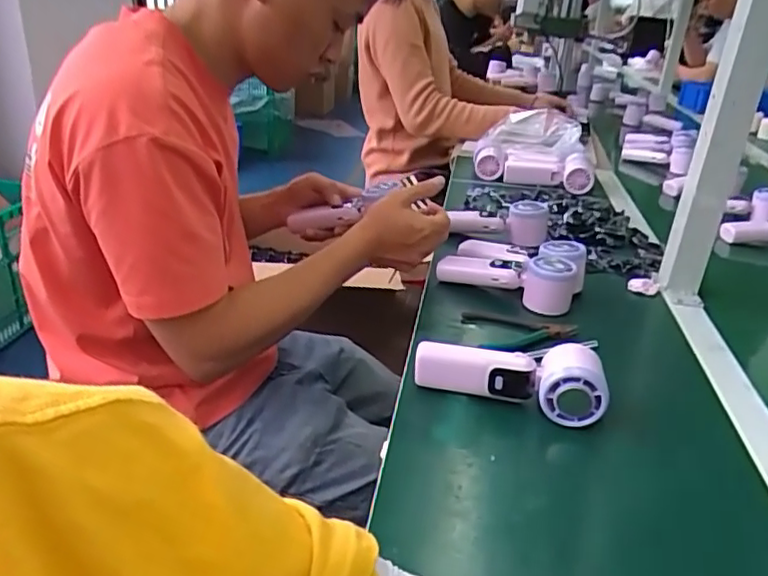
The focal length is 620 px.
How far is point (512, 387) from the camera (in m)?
0.545
